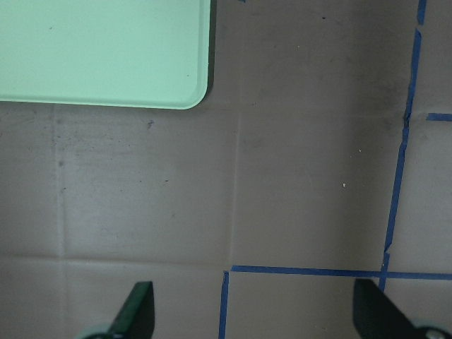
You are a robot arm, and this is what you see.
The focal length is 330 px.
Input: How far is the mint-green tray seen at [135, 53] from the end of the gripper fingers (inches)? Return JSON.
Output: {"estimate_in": 14.4}
